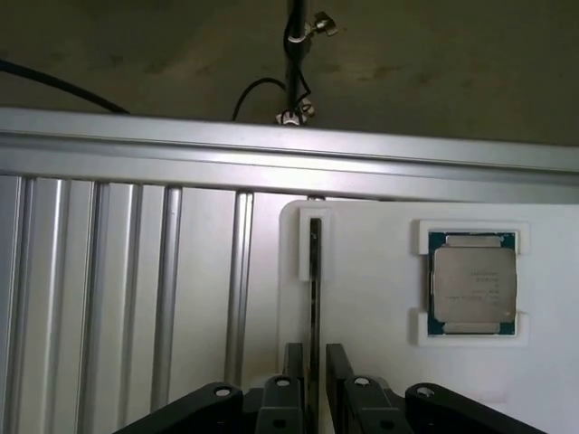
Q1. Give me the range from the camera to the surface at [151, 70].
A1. ~1065 mm

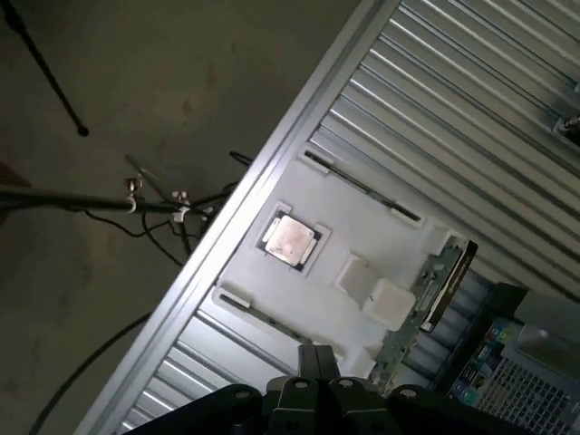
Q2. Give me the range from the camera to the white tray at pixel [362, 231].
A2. ~381 mm

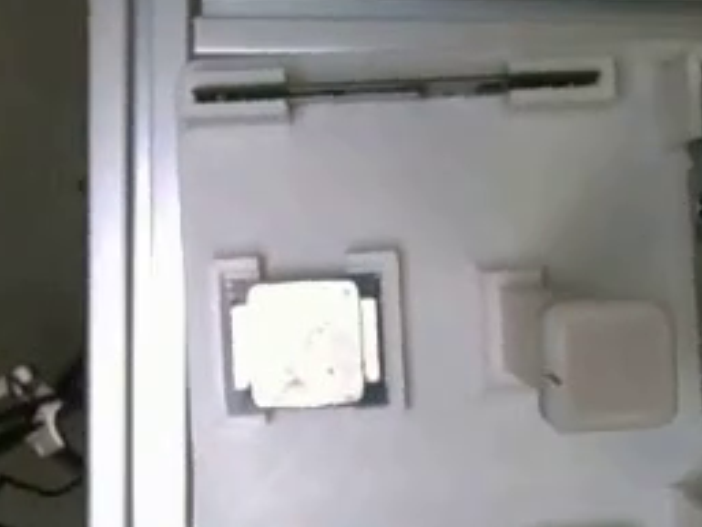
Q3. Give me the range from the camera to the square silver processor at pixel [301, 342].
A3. ~365 mm

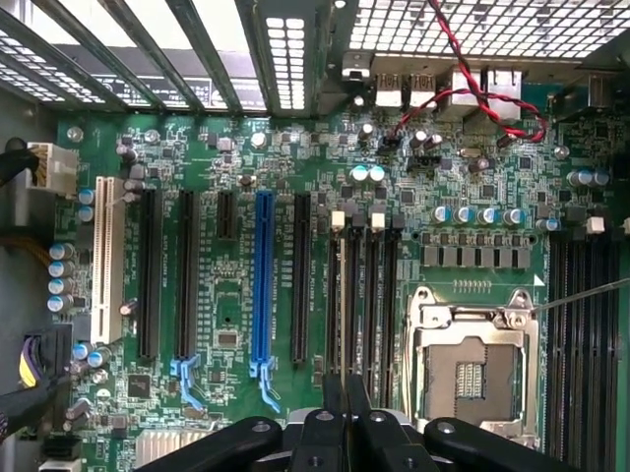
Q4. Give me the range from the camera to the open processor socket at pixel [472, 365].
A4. ~215 mm

